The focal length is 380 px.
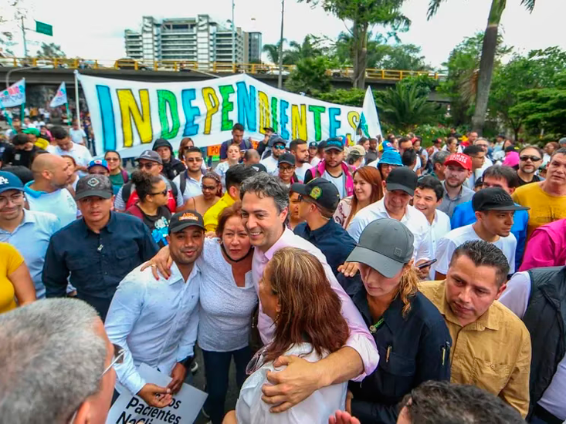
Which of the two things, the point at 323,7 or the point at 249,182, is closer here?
the point at 249,182

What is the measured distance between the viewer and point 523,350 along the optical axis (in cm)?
192

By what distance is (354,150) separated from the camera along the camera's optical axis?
705cm

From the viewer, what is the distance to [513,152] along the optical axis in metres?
7.61

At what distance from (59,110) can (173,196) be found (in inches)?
1523

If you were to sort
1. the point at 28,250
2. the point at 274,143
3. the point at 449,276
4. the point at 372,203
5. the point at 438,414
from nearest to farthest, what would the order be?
the point at 438,414 → the point at 449,276 → the point at 28,250 → the point at 372,203 → the point at 274,143

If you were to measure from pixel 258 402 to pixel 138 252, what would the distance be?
1851mm

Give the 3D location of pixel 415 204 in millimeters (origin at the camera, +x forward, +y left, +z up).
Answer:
(3954, -1361, 76)

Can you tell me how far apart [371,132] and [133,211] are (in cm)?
778

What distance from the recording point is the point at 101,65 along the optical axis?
105 ft

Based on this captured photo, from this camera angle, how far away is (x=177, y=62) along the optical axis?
100ft

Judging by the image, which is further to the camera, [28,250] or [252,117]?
[252,117]

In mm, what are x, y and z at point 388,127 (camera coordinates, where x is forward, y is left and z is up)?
(27164, -7491, 5997)

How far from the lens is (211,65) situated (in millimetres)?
33090

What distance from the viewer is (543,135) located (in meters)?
22.0

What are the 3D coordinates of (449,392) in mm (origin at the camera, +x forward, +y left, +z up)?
(1067, -461, -503)

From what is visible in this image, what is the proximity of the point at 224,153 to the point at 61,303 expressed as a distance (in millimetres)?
7198

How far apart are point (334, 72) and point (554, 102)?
56.4 feet

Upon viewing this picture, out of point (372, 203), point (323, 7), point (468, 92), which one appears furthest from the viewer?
point (323, 7)

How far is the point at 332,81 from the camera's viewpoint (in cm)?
3171

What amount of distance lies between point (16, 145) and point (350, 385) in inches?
268

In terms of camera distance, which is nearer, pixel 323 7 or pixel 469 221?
pixel 469 221

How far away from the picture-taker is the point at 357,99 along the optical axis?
27809 millimetres
